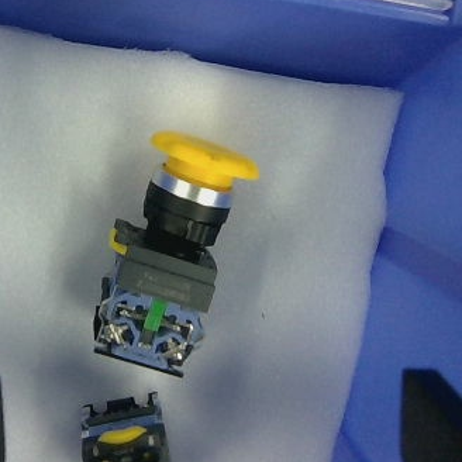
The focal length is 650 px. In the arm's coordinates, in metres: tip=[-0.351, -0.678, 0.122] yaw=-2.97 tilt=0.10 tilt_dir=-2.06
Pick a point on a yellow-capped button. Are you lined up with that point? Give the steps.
Yellow-capped button: pixel (180, 244)
Going straight down, the gripper lands at: (177, 325)
Offset right in the image ≈ 0.002 m
Offset up in the image ≈ 0.026 m
Image right, in the arm's axes = (cos(yaw), sin(yaw)) = (cos(-2.97), sin(-2.97)) = (-0.985, -0.171)
Image up, in the arm's axes = (-sin(yaw), cos(yaw)) = (0.171, -0.985)
Move = offset right * image right + offset up * image up = 0.002 * (-0.985, -0.171) + 0.026 * (0.171, -0.985) = (0.002, -0.026) m
New position = tip + move = (-0.351, -0.678) + (0.002, -0.026) = (-0.349, -0.704) m
Length of the move = sqrt(0.002^2 + (-0.026)^2) = 0.026 m
Lined up (within 0.02 m)? 0.026 >= 0.02, so no
